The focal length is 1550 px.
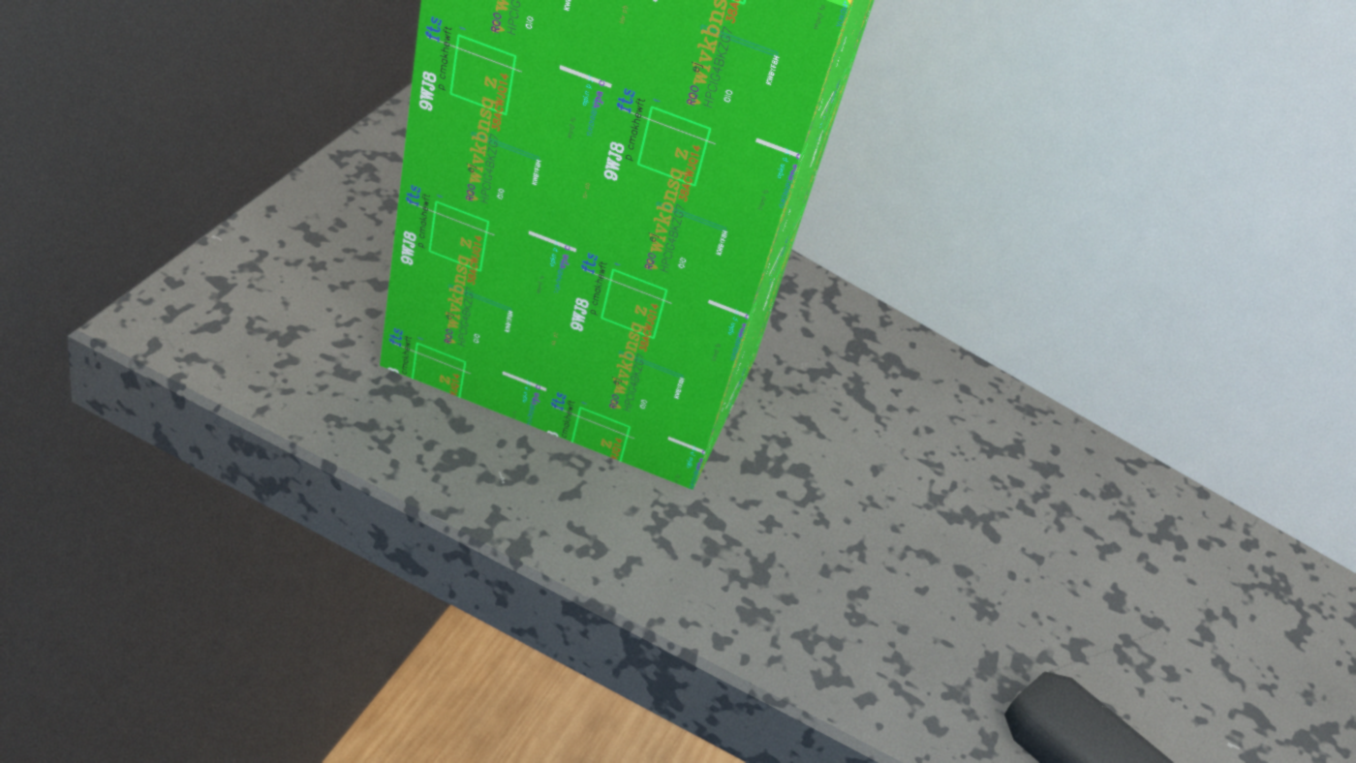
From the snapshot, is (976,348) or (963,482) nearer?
(963,482)

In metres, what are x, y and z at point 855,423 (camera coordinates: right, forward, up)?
(0.055, 0.478, -0.013)

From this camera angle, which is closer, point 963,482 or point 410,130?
point 410,130

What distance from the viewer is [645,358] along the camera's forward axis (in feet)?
1.368

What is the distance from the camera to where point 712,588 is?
1.368 feet

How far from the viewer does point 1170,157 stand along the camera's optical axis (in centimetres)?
44.5

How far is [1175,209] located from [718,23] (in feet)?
0.565

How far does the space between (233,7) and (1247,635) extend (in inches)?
19.91

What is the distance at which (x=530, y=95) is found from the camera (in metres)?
0.378

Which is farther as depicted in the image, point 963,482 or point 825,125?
point 963,482

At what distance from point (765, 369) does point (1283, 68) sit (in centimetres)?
17.2

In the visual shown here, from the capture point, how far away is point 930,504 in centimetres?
45.9

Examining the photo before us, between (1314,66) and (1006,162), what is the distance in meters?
0.095

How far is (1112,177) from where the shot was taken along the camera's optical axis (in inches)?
18.02

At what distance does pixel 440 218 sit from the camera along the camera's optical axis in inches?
16.15

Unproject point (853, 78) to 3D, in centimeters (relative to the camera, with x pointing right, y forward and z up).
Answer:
(5.6, 49.1, 9.6)

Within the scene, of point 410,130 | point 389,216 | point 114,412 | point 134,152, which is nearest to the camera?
point 410,130

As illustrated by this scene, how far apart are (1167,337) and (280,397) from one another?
0.264m

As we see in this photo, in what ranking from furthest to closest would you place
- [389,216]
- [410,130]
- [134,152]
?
[134,152] → [389,216] → [410,130]

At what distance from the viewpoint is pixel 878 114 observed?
0.492 meters

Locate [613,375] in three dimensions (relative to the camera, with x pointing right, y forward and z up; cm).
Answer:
(-1.8, 42.4, 0.2)

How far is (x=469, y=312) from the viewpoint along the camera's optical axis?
427 millimetres

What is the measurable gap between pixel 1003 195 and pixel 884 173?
0.134 feet
